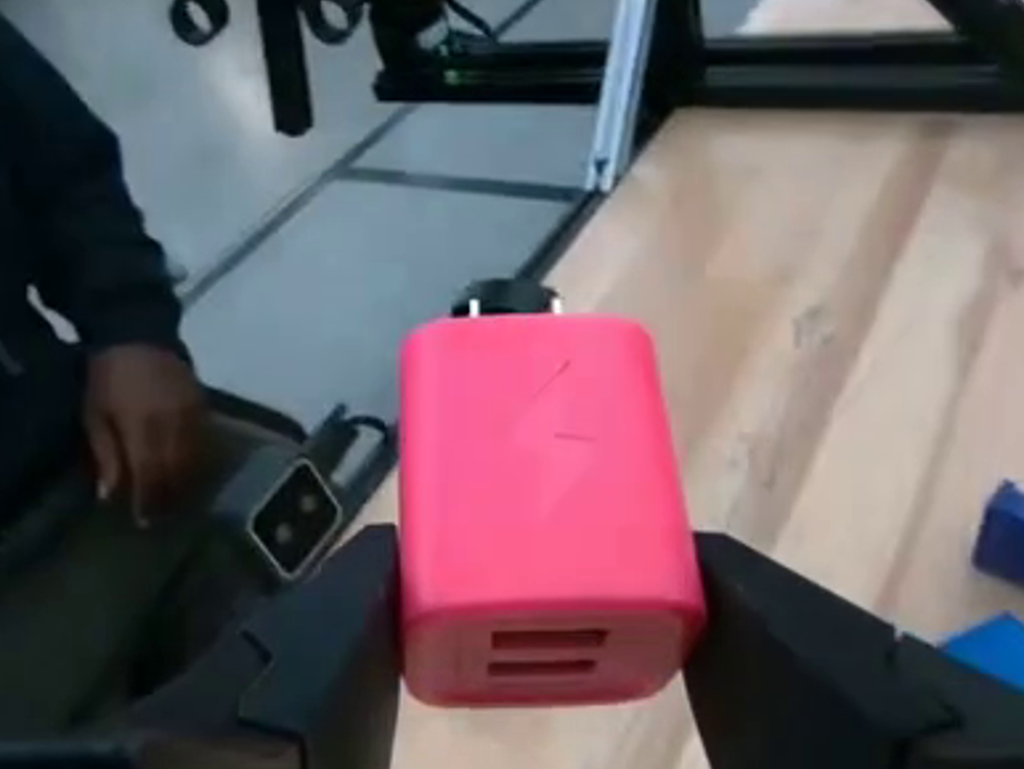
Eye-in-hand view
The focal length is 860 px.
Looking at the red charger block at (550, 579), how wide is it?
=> Looks like 2.9 cm.
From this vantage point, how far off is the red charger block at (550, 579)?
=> About 8.2 cm from the camera.
